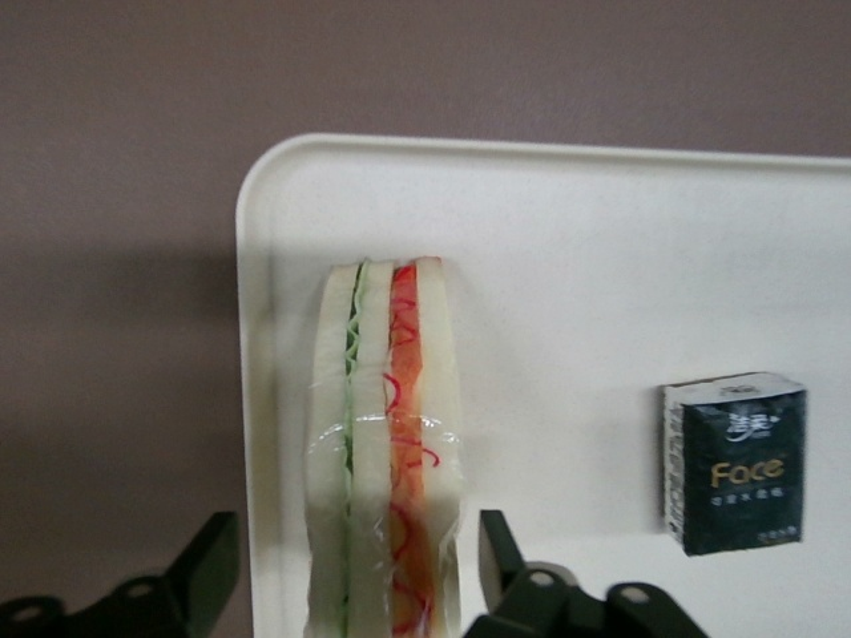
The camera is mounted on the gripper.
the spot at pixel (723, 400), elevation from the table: 29 millimeters
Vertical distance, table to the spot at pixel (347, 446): 84 millimeters
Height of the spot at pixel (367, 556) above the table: 93 millimeters
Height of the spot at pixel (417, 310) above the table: 49 millimeters
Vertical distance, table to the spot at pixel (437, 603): 92 millimeters
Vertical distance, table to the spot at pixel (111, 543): 0 millimeters
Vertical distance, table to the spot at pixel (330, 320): 48 millimeters
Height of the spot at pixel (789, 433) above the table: 32 millimeters
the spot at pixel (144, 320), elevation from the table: 0 millimeters
